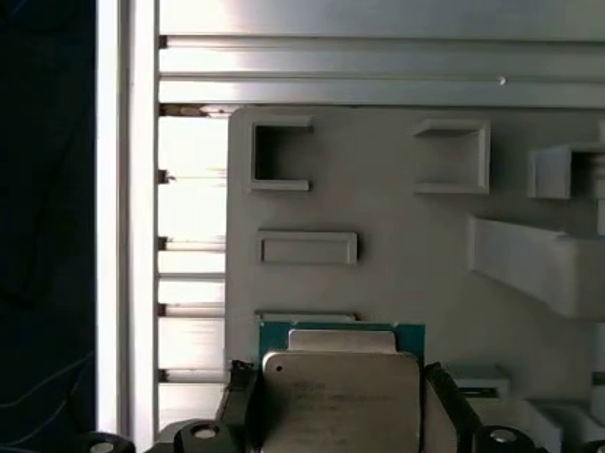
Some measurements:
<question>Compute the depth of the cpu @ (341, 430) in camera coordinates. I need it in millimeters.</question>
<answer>I'd say 152 millimeters.</answer>
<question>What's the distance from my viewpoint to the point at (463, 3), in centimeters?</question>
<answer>Roughly 33.1 centimeters.</answer>
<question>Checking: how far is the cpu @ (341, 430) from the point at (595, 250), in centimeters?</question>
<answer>Around 11.0 centimeters.</answer>
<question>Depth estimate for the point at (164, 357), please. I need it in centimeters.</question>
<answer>Around 35.0 centimeters.</answer>
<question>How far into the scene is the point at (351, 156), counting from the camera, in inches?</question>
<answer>The camera is 13.1 inches from the point at (351, 156).</answer>
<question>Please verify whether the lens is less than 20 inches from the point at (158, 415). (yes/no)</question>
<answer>yes</answer>
